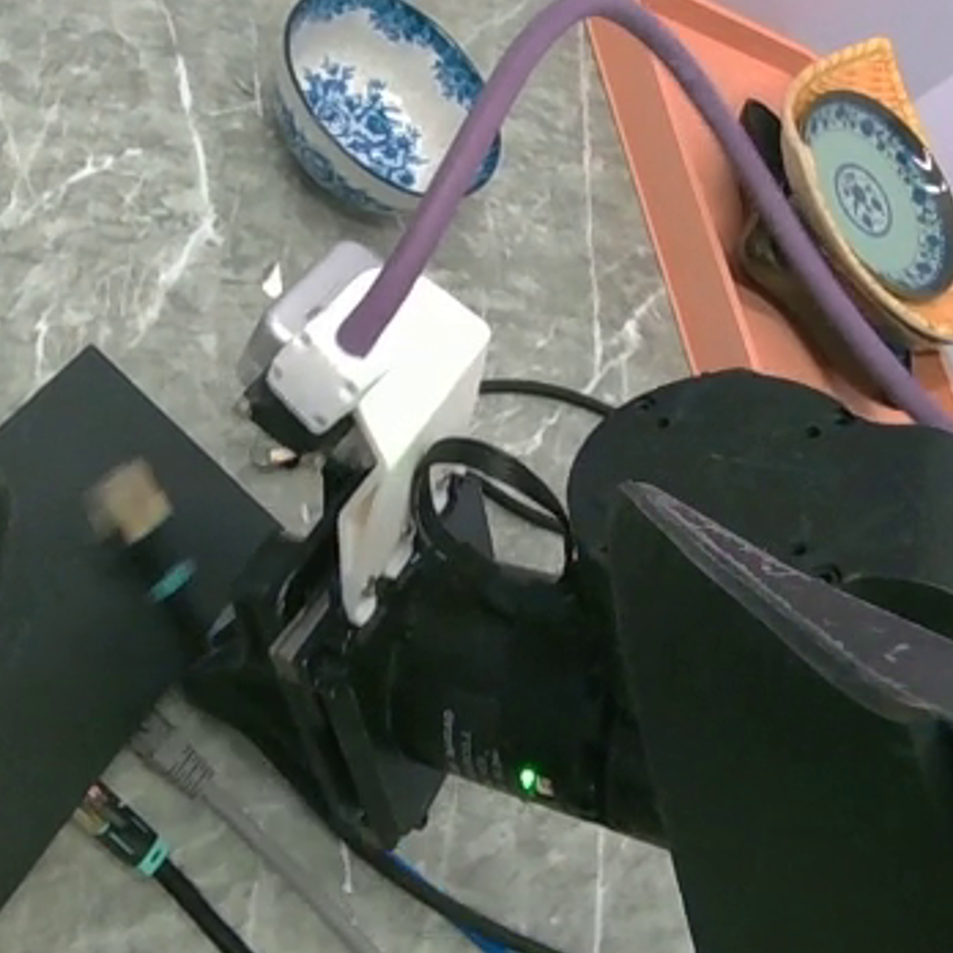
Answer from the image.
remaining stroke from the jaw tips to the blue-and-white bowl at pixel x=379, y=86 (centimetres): 38
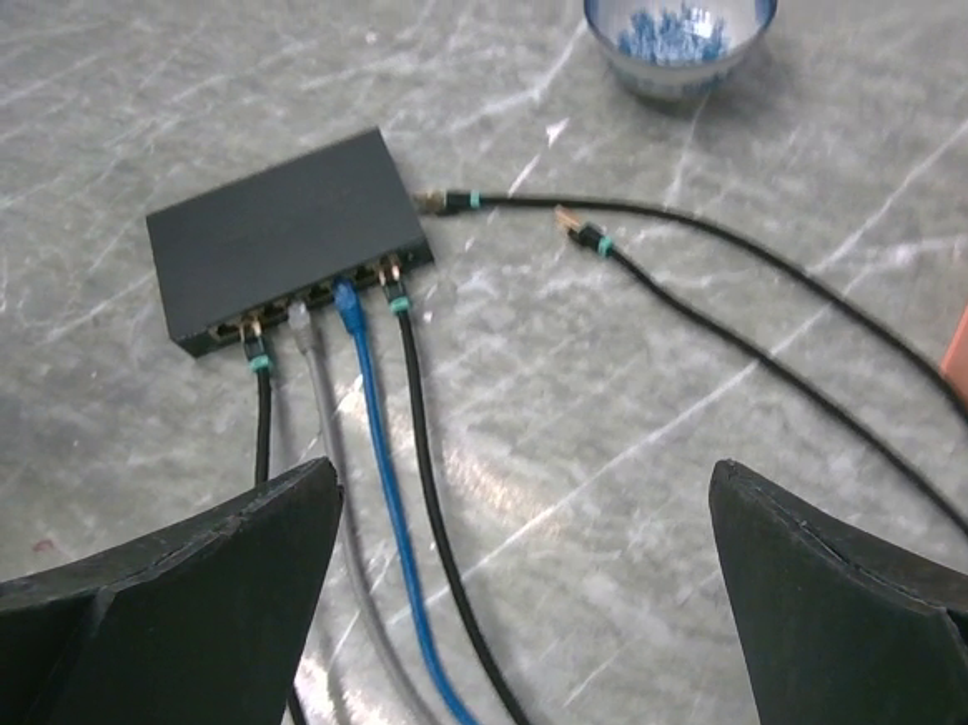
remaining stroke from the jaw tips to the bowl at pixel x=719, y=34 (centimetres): 39
